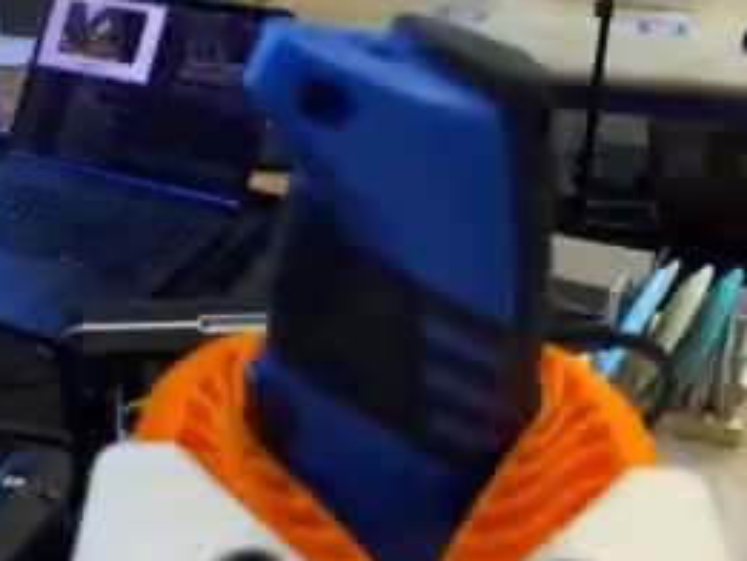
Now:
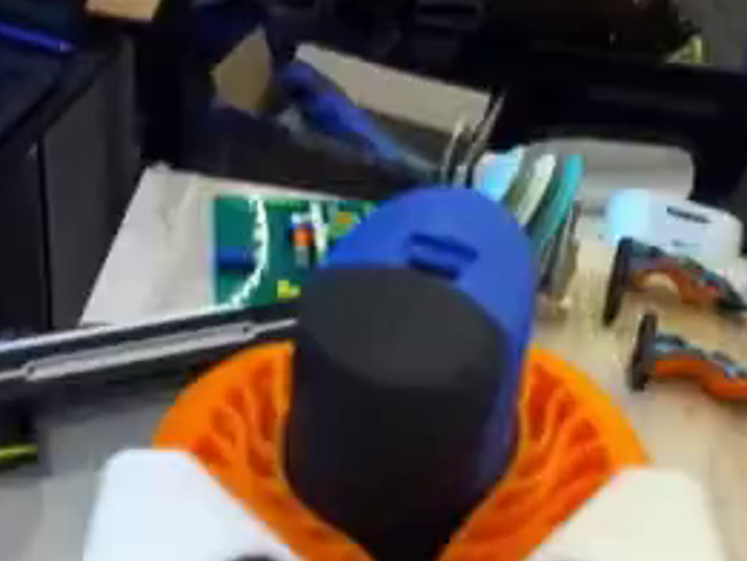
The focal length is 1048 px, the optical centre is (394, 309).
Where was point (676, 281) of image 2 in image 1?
out of view
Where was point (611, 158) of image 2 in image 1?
out of view
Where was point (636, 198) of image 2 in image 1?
out of view
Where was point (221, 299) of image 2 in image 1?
hidden
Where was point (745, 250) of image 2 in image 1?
out of view
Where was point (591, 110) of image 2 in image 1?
out of view
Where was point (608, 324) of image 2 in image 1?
out of view
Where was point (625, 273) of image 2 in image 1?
out of view
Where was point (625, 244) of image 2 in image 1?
out of view
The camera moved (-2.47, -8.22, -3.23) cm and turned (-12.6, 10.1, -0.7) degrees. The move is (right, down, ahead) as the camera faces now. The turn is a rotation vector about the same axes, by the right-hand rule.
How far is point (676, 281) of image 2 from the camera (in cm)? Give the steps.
Match in image 1: out of view, so can't triangulate
Estimated depth ≈ 87.5 cm
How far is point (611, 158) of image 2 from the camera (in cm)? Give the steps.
Match in image 1: out of view, so can't triangulate
Estimated depth ≈ 119.2 cm
